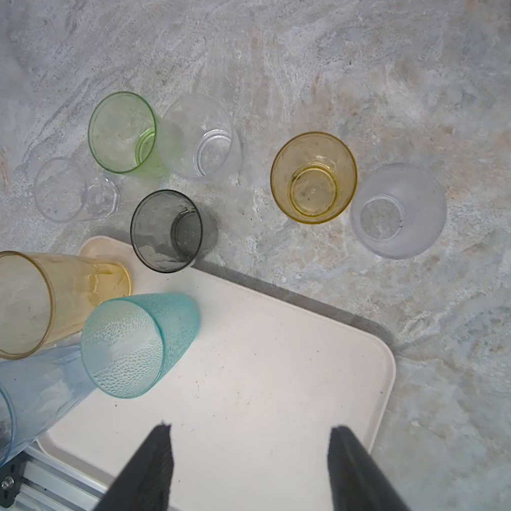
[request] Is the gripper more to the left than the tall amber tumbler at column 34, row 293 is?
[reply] no
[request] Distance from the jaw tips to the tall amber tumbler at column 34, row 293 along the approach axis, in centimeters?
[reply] 17.0 centimeters along the approach axis.
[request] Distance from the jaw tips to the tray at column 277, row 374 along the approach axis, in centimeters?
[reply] 21.9 centimeters.
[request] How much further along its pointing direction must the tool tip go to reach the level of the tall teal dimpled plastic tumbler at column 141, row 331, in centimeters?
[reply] It's 16.2 centimeters.
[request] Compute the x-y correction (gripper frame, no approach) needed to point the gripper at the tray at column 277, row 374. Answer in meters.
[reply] To line the gripper up with the tray at column 277, row 374 in its own frame, it should move 0.023 meters to the right and 0.195 meters down.
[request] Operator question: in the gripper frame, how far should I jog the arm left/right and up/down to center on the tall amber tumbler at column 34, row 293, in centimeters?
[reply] The alignment correction needed for the tall amber tumbler at column 34, row 293 in the end effector's frame is 18.3 centimeters to the left and 6.3 centimeters down.
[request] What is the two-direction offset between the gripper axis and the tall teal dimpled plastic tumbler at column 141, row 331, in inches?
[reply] You'd move 3.8 inches to the left and 3.7 inches down.
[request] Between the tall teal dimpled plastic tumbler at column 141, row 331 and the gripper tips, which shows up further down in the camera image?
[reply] In the camera image, the gripper tips appear further down.
